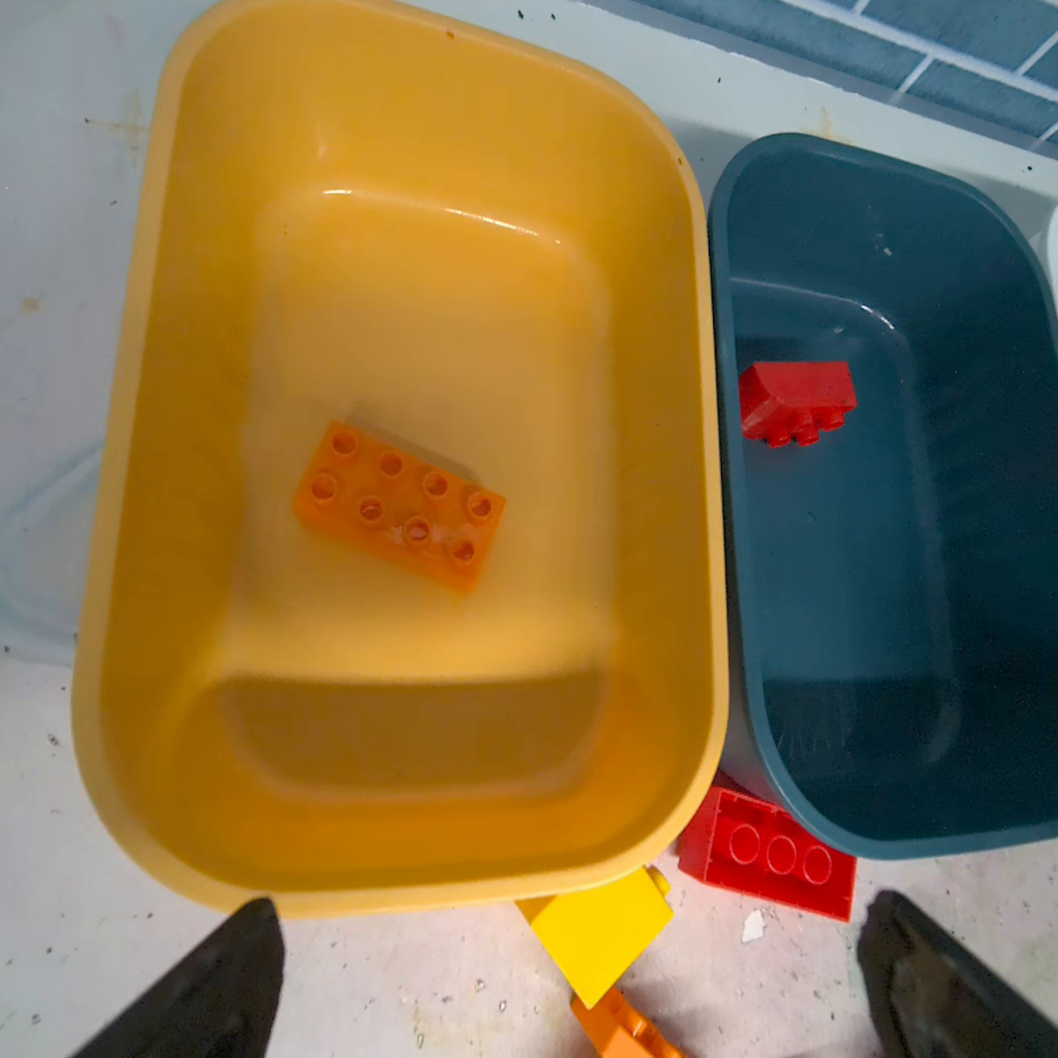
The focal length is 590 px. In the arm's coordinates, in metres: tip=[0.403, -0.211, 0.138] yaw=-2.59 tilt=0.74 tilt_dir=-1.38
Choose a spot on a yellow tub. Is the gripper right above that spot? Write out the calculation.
Yellow tub: at (424, 255)
Where the gripper would land: (461, 813)
Gap right in the picture ≈ -0.021 m
Gap up in the picture ≈ 0.199 m
Picture right, in the arm's axes = (cos(yaw), sin(yaw)) = (cos(-2.59), sin(-2.59)) = (-0.852, -0.524)
Picture up, in the arm's axes = (-sin(yaw), cos(yaw)) = (0.524, -0.852)
Move = gap right × picture right + gap up × picture up = -0.021 × (-0.852, -0.524) + 0.199 × (0.524, -0.852) = (0.122, -0.159) m
Goal = tip + move = (0.403, -0.211) + (0.122, -0.159) = (0.525, -0.370) m
Length of the move = √(0.122² + (-0.159)²) = 0.200 m
Lined up (within 0.02 m)? 0.200 ≥ 0.02, so no
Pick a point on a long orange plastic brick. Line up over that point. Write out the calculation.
Long orange plastic brick: at (394, 504)
Where the gripper would land: (461, 813)
Gap right in the picture ≈ -0.027 m
Gap up in the picture ≈ 0.093 m
Picture right, in the arm's axes = (cos(yaw), sin(yaw)) = (cos(-2.59), sin(-2.59)) = (-0.852, -0.524)
Picture up, in the arm's axes = (-sin(yaw), cos(yaw)) = (0.524, -0.852)
Move = gap right × picture right + gap up × picture up = -0.027 × (-0.852, -0.524) + 0.093 × (0.524, -0.852) = (0.072, -0.065) m
Goal = tip + move = (0.403, -0.211) + (0.072, -0.065) = (0.475, -0.276) m
Length of the move = √(0.072² + (-0.065)²) = 0.097 m
Lined up before the move (within 0.02 m)? 0.097 ≥ 0.02, so no
